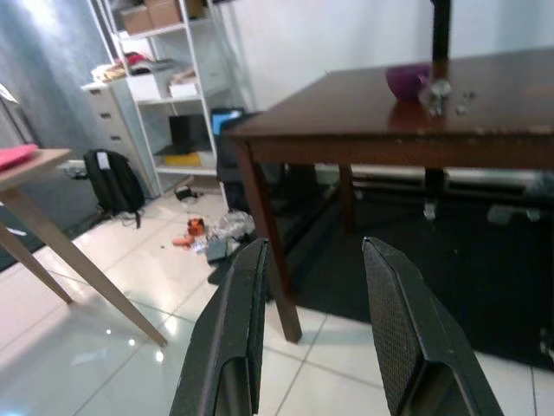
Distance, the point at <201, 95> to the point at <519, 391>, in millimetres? I get 1542 millimeters.
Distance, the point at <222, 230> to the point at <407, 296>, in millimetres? I get 1571 millimeters.
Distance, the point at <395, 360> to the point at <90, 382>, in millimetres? I get 1228 millimeters.
